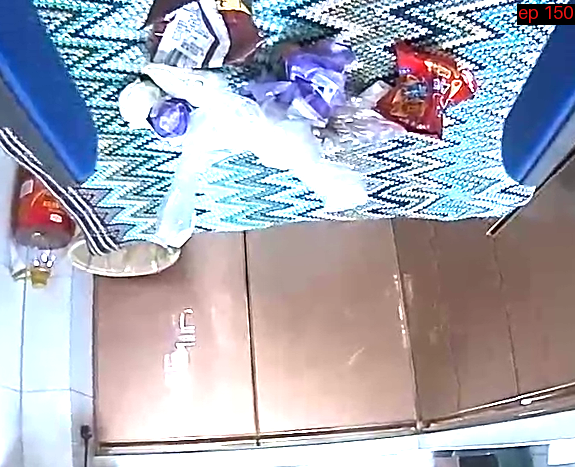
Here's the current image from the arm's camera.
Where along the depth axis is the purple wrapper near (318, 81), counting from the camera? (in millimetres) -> 383 mm
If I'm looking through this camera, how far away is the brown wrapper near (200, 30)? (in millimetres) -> 371 mm
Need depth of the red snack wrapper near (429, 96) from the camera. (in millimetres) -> 413 mm
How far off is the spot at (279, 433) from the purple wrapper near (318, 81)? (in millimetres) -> 1139 mm
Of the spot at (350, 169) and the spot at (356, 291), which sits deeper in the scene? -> The spot at (356, 291)
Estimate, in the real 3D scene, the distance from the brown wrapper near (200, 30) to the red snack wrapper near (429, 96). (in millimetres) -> 187 mm
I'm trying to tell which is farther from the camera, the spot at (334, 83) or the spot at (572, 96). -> The spot at (334, 83)
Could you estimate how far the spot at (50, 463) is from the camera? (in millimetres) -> 1086 mm
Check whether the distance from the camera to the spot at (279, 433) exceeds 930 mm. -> Yes
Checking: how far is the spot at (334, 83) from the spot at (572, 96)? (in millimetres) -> 314 mm
